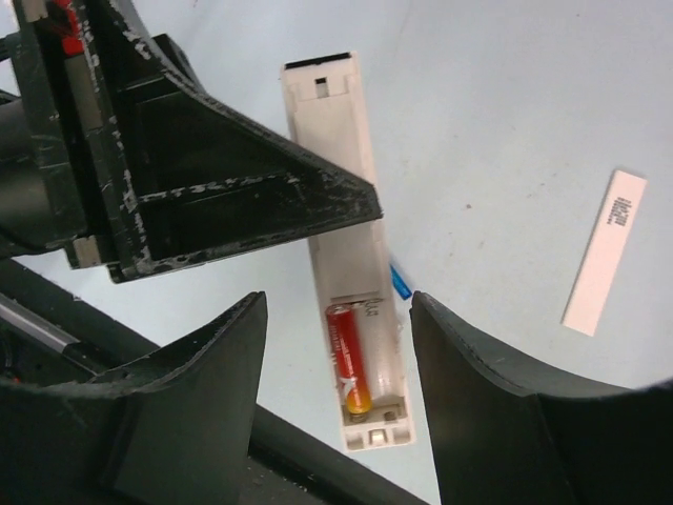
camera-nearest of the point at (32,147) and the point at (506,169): point at (32,147)
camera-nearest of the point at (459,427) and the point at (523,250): point at (459,427)
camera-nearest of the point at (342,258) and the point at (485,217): point at (342,258)
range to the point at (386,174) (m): 0.382
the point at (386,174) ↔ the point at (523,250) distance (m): 0.142
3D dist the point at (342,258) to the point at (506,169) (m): 0.280
